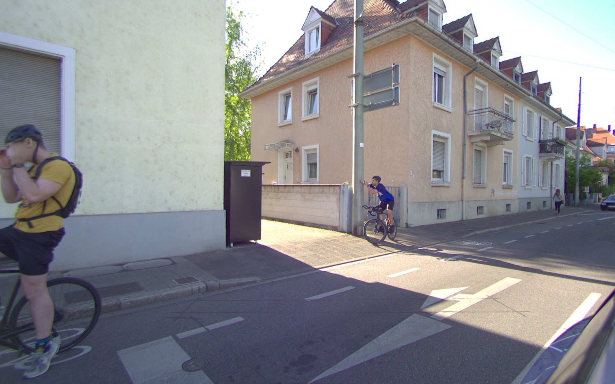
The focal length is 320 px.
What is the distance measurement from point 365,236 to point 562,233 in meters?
7.82

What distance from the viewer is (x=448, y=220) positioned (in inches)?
555

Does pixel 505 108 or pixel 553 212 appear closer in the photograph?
pixel 505 108

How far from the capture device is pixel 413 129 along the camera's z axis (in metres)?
12.3

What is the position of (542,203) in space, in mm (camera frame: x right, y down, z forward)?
(17547, 1087, 23371)

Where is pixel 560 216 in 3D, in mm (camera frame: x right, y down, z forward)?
(14822, 1589, 18366)

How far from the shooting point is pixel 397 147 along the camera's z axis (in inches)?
493

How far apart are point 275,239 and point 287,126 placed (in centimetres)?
1062

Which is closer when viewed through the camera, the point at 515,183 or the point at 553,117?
the point at 515,183

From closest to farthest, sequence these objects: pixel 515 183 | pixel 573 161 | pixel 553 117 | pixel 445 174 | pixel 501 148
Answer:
pixel 445 174 < pixel 501 148 < pixel 515 183 < pixel 553 117 < pixel 573 161

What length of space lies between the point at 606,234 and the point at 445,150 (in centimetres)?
620

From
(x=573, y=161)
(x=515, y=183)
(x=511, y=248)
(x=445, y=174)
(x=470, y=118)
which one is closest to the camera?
(x=511, y=248)

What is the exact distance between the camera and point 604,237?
10479 millimetres

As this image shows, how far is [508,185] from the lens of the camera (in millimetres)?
18760

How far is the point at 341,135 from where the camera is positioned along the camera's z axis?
1475cm

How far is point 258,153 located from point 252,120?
224 cm

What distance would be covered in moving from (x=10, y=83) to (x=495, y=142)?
18910 mm

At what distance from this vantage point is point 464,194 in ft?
49.6

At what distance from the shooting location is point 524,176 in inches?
820

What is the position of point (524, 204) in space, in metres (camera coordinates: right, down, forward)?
(14.48, 0.98, 20.78)

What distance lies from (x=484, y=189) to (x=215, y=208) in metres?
15.0

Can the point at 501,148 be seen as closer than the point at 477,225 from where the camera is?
No

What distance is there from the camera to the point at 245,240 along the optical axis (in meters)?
8.09
